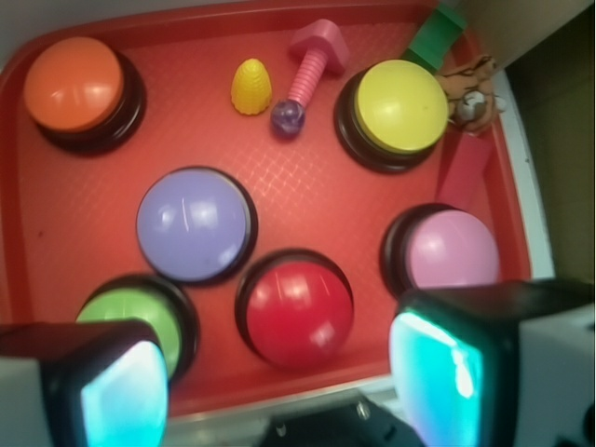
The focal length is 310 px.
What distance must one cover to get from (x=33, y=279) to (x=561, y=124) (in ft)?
1.466

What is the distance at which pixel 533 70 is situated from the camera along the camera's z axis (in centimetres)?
25.4

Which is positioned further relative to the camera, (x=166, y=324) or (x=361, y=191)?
(x=361, y=191)

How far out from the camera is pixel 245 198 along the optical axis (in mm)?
216

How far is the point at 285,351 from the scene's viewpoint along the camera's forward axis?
0.199m

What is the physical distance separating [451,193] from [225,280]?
0.190m

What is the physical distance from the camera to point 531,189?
0.861 ft

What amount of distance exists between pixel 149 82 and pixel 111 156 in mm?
66

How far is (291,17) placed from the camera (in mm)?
237

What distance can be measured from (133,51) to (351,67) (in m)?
0.178

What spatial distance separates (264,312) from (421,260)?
11.4 cm

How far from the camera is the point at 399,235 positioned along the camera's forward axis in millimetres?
226

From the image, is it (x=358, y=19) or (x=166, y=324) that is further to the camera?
(x=358, y=19)

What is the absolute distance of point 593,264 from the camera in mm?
236

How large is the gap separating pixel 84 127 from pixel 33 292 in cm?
12.7

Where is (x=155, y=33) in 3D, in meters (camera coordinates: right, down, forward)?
(-0.099, -0.151, 0.229)

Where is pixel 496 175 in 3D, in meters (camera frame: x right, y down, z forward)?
(0.179, -0.044, 0.247)

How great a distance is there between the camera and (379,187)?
0.244 metres

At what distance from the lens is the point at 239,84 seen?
0.698 feet

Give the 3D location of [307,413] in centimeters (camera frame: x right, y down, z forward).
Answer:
(1.8, 13.2, 21.4)
